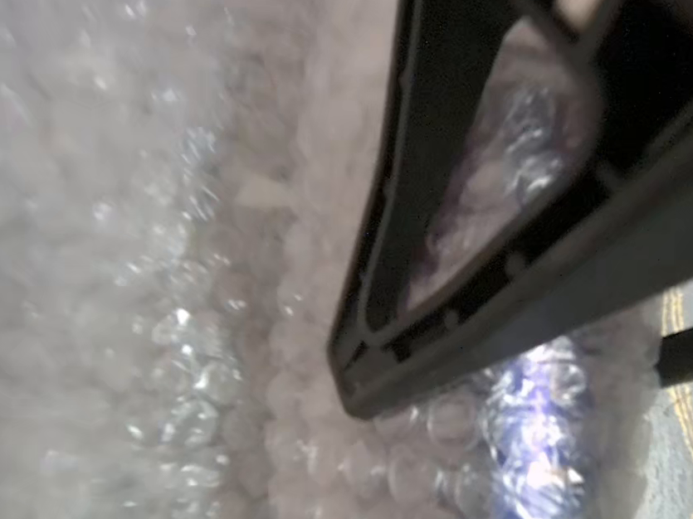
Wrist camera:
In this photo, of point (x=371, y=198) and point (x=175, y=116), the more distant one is point (x=175, y=116).
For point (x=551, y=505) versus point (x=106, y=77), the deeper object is point (x=106, y=77).
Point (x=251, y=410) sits 13.8 centimeters from the camera.
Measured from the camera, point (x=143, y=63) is 15.7 centimeters away.
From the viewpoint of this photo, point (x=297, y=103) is 15.5 centimeters away.
